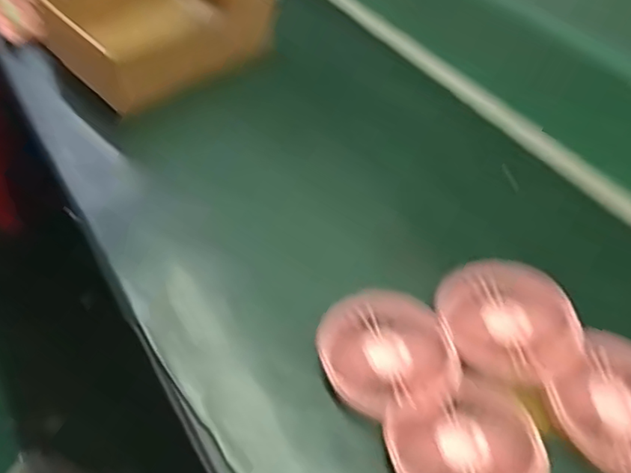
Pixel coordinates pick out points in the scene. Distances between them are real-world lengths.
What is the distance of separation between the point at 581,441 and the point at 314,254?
287 millimetres

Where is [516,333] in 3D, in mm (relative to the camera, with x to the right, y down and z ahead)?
(135, 66, 426)

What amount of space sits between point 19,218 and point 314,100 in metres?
0.911

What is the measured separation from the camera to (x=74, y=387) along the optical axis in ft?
3.680

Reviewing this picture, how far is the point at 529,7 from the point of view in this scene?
1.307 meters

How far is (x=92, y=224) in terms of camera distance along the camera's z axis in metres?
0.483

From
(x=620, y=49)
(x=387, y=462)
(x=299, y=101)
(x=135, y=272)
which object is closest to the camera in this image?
(x=387, y=462)

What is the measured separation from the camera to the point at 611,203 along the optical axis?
590 millimetres

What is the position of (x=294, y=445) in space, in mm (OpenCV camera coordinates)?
(-15, 133, 377)

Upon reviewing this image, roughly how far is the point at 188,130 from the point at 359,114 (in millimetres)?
182

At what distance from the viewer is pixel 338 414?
389 mm

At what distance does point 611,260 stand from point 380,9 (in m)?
1.006

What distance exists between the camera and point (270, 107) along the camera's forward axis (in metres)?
0.575

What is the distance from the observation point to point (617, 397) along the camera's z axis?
1.335 ft

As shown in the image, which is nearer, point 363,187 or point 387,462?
point 387,462

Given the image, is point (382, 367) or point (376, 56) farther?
point (376, 56)

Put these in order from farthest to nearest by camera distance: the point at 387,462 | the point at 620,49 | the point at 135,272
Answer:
the point at 620,49
the point at 135,272
the point at 387,462

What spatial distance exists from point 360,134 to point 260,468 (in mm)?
362

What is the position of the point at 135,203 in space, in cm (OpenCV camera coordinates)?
(-16.6, -3.1, 51.4)

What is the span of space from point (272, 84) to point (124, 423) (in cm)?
81.2

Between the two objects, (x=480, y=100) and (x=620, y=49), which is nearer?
(x=480, y=100)

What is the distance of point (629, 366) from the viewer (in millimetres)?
418

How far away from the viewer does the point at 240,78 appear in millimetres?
562
